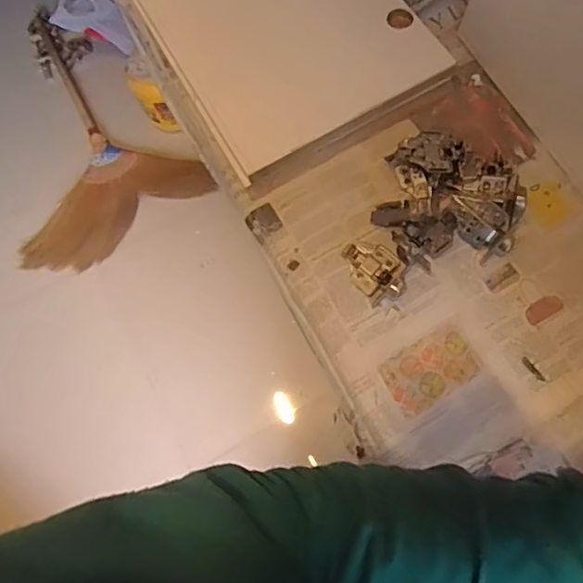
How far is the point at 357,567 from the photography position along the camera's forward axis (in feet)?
0.985

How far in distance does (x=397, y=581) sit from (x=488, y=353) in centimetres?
35.9

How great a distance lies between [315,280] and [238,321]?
1109 millimetres

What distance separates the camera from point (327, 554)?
30.1cm

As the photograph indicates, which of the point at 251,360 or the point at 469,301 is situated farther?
the point at 251,360

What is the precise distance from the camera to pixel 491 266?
63.6 centimetres

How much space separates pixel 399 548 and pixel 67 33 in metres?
1.842

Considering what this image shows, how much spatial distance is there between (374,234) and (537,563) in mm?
425

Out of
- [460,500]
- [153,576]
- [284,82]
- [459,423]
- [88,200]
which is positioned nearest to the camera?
[153,576]

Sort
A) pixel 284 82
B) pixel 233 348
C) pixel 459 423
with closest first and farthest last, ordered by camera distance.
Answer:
pixel 459 423 → pixel 284 82 → pixel 233 348

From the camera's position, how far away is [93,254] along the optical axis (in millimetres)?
1599

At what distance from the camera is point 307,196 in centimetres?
69.7

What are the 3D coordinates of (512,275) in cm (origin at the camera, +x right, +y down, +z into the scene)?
(24.8, -1.9, 62.8)

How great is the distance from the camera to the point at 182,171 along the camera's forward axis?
158.8 centimetres

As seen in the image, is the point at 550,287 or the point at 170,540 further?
the point at 550,287

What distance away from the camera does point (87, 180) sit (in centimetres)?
162.8

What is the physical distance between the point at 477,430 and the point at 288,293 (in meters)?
0.253

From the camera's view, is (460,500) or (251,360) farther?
(251,360)

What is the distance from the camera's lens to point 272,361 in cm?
183.3

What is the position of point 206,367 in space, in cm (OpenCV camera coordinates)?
(-24.8, 22.0, 182.4)

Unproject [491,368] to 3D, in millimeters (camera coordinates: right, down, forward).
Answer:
(213, 79, 603)

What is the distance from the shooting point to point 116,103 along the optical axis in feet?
5.654

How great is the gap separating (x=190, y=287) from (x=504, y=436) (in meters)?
1.199
